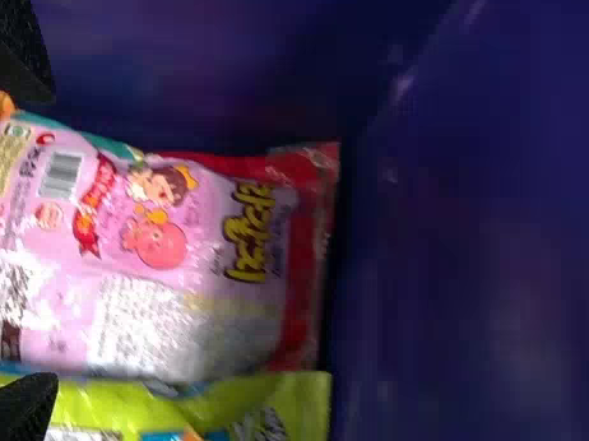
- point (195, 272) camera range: 10.6 inches
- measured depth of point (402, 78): 10.6 inches
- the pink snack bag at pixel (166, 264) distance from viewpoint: 10.5 inches
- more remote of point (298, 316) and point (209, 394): Point (298, 316)
